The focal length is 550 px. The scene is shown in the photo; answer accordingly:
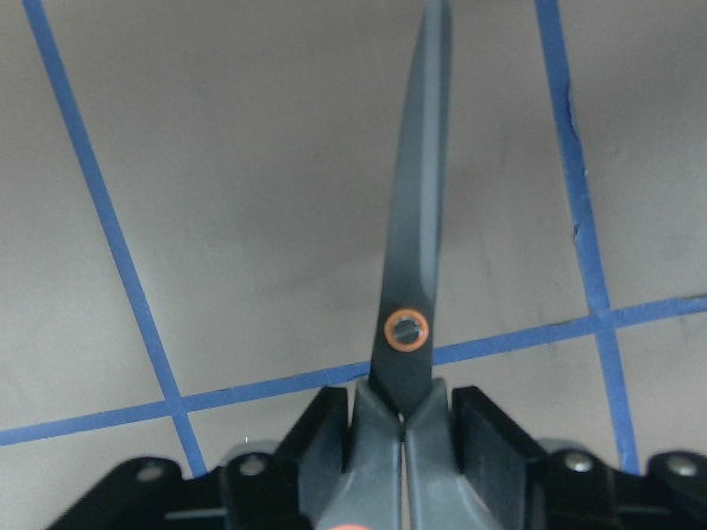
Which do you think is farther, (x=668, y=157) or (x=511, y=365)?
(x=511, y=365)

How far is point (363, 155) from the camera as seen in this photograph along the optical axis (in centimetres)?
27.7

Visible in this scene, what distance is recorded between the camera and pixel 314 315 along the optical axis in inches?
11.73

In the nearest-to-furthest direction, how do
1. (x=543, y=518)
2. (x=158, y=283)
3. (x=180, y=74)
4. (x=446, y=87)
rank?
1. (x=543, y=518)
2. (x=446, y=87)
3. (x=180, y=74)
4. (x=158, y=283)

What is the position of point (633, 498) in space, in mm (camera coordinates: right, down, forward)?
(51, 43, 101)

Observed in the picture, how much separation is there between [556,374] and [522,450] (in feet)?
0.66

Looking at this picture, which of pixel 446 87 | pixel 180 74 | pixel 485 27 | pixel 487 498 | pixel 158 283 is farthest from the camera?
pixel 158 283

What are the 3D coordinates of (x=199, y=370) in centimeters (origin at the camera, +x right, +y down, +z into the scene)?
(-8.7, 6.0, 31.3)

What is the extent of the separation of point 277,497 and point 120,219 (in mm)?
245

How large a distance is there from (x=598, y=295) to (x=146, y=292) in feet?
0.79

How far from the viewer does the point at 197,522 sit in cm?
9.9

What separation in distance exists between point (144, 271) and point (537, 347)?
0.22 metres

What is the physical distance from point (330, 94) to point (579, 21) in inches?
4.77

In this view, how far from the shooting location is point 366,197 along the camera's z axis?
0.922 feet

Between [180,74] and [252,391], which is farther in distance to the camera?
[252,391]

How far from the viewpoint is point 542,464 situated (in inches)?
3.98

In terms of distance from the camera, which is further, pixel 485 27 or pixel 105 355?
pixel 105 355

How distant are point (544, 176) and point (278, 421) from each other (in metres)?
0.20

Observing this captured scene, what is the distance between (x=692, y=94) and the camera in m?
0.25

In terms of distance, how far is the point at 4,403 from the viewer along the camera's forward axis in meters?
0.34

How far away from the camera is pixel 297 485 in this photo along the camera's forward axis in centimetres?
10.3

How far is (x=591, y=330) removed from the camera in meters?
0.28

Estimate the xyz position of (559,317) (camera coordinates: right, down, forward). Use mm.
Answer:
(106, 27, 283)
